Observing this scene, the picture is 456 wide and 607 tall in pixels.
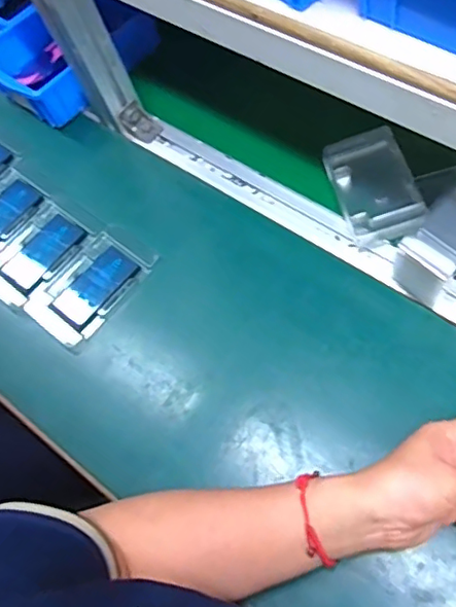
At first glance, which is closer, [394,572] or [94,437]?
[394,572]

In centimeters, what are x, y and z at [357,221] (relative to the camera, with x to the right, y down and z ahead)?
(13.0, -8.2, 56.4)

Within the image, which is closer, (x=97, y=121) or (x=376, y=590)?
(x=376, y=590)

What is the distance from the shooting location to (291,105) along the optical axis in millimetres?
821

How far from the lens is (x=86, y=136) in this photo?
0.719m

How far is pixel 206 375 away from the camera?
0.550 meters

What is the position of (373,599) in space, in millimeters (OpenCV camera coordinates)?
(111, 224, 450)

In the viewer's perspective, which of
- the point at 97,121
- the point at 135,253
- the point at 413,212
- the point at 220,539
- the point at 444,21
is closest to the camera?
the point at 444,21

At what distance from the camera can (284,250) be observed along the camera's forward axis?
0.593m

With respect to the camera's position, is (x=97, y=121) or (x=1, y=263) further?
(x=97, y=121)

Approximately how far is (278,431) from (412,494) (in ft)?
0.498

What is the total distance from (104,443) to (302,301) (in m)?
0.223

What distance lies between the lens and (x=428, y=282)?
0.477 m

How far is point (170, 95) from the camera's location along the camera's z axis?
811 millimetres

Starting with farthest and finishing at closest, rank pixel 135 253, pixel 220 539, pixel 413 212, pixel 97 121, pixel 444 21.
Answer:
1. pixel 97 121
2. pixel 135 253
3. pixel 413 212
4. pixel 220 539
5. pixel 444 21

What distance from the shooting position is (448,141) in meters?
0.413

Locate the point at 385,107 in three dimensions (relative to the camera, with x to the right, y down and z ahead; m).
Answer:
(0.122, -0.153, 0.430)

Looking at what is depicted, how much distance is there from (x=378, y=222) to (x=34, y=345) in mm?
361

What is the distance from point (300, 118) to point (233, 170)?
0.234 metres

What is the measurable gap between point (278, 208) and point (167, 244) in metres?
0.125

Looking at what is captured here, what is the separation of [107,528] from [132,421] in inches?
4.71

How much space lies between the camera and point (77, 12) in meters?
0.568

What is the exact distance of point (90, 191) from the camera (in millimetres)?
667
